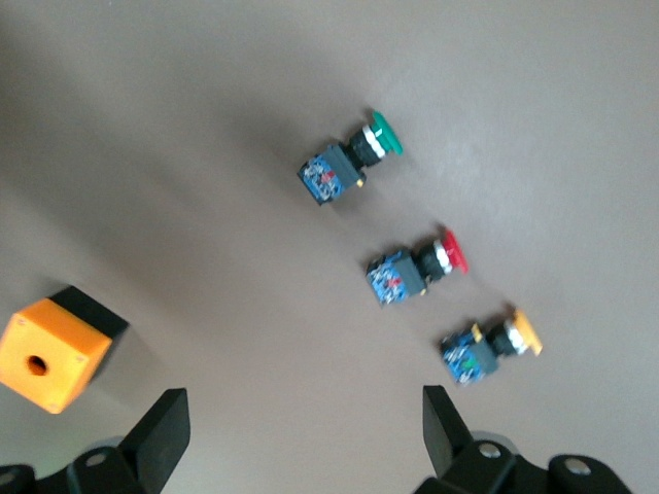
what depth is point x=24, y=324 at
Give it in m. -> The camera is 0.336 metres from point x=24, y=324.
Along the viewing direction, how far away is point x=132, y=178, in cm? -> Close to 35.2 centimetres.
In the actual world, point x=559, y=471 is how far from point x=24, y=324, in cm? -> Around 39.9 centimetres, point to point.
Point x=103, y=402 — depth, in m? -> Its depth is about 0.434 metres.
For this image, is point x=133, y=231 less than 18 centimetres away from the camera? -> no
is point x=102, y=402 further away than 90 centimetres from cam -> no
